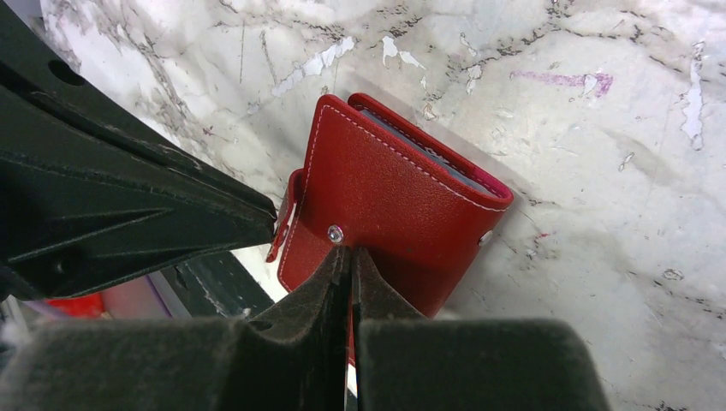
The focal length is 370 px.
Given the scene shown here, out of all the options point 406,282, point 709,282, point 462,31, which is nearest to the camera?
point 709,282

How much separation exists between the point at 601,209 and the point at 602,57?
0.040 metres

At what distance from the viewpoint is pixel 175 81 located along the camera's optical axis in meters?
0.251

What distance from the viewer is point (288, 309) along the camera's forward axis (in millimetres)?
83

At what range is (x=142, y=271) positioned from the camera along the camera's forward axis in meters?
0.136

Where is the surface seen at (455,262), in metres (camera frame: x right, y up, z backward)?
(0.030, -0.018, -0.125)

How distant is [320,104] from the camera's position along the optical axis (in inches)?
5.44

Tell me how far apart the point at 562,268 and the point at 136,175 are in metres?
0.134

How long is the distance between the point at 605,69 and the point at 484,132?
36 millimetres

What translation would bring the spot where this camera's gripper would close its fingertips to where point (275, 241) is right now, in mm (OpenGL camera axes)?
(-33, 5, -11)

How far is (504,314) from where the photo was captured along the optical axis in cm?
13.3

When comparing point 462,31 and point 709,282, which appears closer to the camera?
point 709,282

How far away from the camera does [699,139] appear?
0.283ft

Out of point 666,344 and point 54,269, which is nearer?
point 666,344

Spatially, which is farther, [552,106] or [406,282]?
[406,282]

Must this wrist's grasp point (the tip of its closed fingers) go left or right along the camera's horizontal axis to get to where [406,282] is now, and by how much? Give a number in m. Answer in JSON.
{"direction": "right", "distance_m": 0.020}

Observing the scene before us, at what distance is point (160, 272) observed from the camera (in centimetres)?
38.4

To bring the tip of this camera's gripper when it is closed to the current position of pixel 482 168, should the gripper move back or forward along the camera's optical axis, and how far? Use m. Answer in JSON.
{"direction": "back", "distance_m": 0.025}

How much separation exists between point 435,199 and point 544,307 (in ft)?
0.170

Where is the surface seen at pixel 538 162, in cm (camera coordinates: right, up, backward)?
(5.2, 1.4, -11.2)

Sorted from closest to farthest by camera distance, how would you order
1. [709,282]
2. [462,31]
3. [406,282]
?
[709,282] < [462,31] < [406,282]

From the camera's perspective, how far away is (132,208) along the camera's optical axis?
12.1cm

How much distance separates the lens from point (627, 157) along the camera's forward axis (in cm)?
9.6

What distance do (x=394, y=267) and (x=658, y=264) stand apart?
79 millimetres

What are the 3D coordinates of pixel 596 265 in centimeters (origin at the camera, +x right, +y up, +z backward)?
(6.8, -1.7, -10.9)

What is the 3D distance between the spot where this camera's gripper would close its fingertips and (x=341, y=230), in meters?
0.011

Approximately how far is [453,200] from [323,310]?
0.181ft
